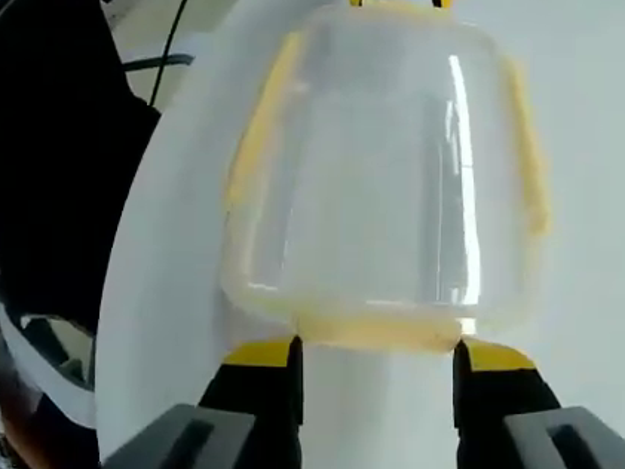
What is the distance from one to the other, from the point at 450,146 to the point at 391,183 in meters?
0.06

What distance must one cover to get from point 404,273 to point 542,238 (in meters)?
0.11

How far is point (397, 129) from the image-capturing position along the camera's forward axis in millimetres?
229

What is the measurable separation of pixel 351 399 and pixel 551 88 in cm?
34.3

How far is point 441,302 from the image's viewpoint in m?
0.19

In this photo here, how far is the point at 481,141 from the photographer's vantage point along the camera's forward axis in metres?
0.22

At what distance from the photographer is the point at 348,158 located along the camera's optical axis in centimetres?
22.7

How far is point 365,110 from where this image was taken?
0.24 m

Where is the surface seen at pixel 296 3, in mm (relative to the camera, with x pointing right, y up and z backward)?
(-35, 275, -305)

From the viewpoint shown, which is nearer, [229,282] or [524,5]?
[229,282]

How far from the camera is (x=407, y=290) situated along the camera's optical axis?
0.19m

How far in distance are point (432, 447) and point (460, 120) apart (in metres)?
0.25

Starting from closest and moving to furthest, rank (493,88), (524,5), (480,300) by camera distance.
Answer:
1. (480,300)
2. (493,88)
3. (524,5)

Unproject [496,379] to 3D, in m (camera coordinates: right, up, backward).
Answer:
(0.049, -0.042, -0.070)

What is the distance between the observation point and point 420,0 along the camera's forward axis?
28.8 cm

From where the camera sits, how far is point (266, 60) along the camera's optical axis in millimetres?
272

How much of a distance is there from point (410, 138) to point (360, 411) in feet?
0.66

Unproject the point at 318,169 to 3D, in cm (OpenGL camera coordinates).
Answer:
(0.4, 4.7, -22.7)

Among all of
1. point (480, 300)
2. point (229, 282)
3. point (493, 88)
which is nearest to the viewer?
point (480, 300)

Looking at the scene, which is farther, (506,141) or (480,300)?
(506,141)

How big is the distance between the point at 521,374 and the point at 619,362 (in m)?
0.20

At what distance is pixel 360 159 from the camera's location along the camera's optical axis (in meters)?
0.23

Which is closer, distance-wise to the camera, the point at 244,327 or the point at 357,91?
the point at 244,327
